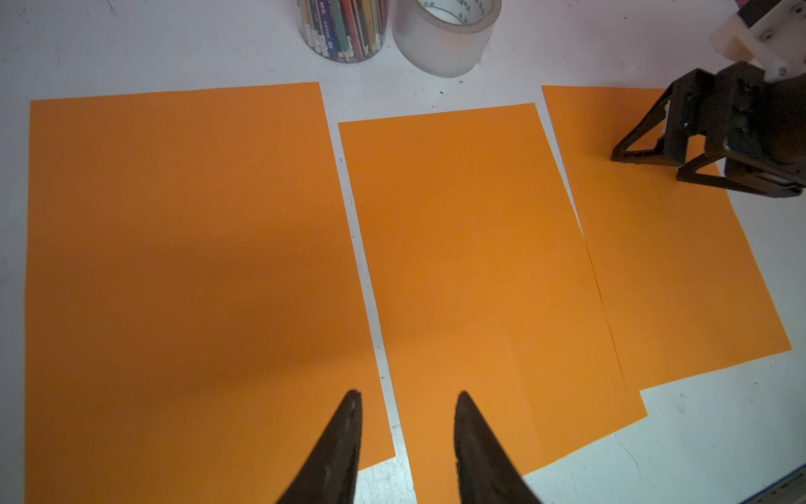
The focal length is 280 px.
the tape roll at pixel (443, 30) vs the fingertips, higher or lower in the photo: Higher
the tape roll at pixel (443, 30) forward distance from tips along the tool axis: 9.5 inches
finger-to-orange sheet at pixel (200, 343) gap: 6.7 inches
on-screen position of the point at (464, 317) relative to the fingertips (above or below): Above
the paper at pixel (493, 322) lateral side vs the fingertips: Right
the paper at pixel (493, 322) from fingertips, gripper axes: 2.9 inches to the right; 2.7 inches down; 4.7 inches forward
